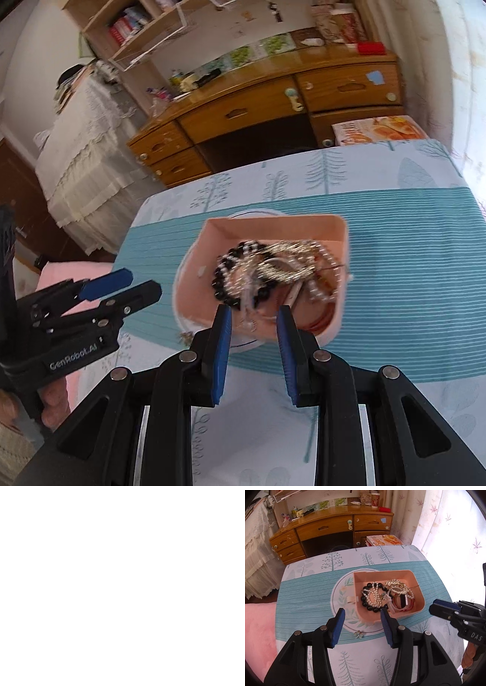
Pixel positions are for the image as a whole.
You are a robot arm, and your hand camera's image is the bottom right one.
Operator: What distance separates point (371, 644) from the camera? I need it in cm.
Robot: approx. 18.9 centimetres
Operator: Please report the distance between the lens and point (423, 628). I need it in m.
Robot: approx. 0.205 metres
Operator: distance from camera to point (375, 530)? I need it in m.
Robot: approx. 0.726 metres
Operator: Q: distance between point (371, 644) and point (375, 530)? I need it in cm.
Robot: approx. 83.2 centimetres
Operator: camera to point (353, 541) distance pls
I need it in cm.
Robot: approx. 79.9 centimetres
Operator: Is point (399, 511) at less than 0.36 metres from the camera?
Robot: nope
